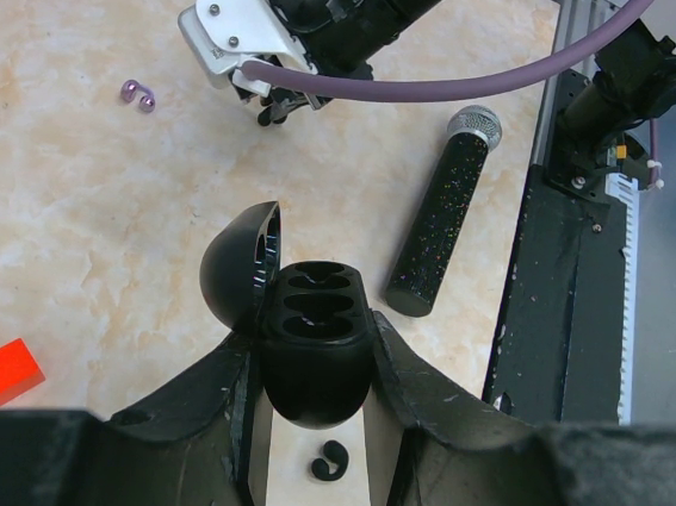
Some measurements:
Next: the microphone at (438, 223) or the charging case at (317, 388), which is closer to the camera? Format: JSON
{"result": "charging case"}
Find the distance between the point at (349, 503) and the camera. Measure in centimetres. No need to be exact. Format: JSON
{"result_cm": 34}
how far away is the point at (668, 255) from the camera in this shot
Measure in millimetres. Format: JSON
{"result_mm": 553}
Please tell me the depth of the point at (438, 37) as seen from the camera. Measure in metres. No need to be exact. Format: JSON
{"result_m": 0.61}
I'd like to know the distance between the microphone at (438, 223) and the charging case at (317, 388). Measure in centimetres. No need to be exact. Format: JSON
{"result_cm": 35}
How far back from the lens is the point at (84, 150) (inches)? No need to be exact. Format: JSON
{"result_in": 16}
